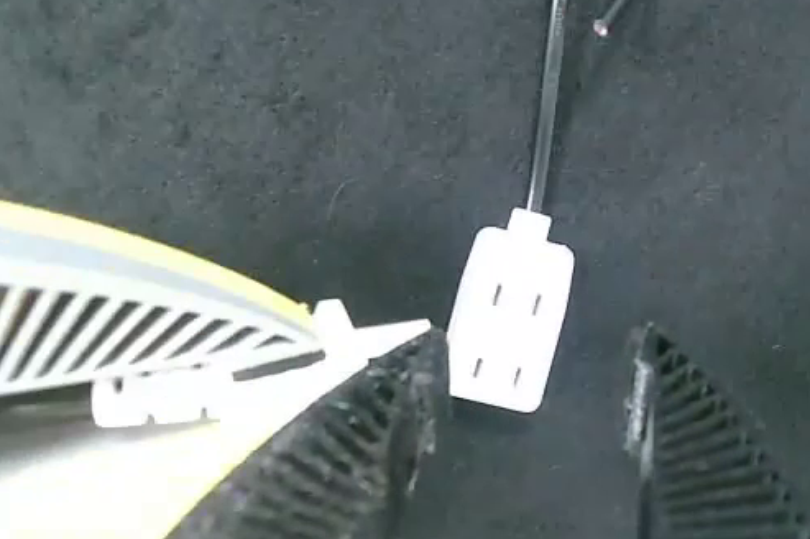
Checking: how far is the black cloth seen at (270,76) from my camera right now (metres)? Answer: 0.215 metres
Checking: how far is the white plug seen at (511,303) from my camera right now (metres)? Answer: 0.212 metres
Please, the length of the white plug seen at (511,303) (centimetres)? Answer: 5.7 centimetres
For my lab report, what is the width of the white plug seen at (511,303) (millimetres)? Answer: 32 millimetres
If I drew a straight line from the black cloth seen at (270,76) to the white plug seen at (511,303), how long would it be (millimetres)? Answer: 95 millimetres
